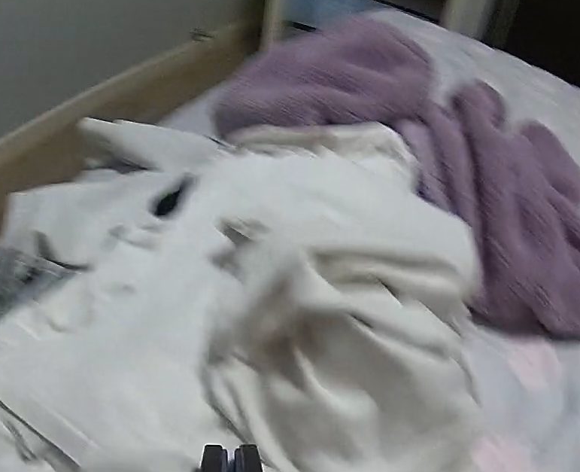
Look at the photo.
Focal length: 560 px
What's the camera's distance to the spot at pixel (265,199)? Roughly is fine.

Approximately 46 centimeters.

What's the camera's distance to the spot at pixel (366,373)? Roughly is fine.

Approximately 34 centimeters.

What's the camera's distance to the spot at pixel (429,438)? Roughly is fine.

Approximately 36 centimeters.

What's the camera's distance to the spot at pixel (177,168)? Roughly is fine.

Approximately 63 centimeters.

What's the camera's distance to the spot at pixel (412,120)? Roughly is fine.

Approximately 65 centimeters.

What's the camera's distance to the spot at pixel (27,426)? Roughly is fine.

Approximately 35 centimeters.

